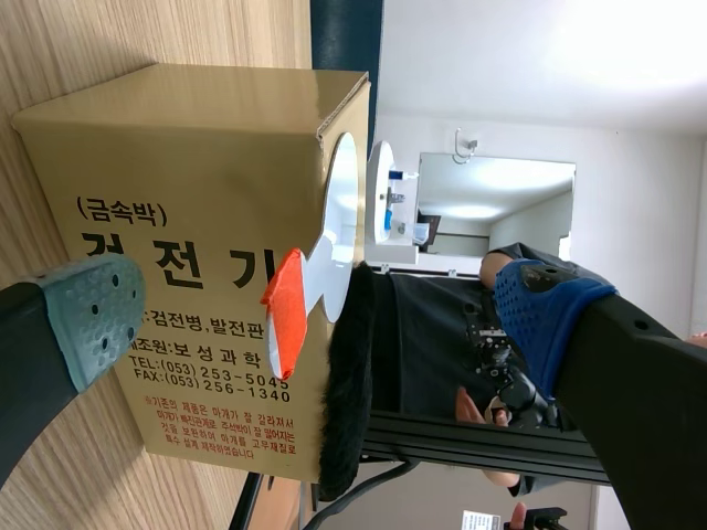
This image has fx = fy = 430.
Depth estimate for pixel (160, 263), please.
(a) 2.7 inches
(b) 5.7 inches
(b) 5.7 inches
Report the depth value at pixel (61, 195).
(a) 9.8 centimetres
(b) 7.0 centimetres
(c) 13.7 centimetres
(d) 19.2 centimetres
(c) 13.7 centimetres
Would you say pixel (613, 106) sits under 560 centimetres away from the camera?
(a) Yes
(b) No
(a) Yes
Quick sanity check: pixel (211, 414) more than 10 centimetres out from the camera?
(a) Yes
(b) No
(a) Yes
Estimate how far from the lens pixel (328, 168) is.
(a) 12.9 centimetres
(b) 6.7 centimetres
(a) 12.9 centimetres
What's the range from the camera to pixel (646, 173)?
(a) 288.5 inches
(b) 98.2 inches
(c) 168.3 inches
(b) 98.2 inches
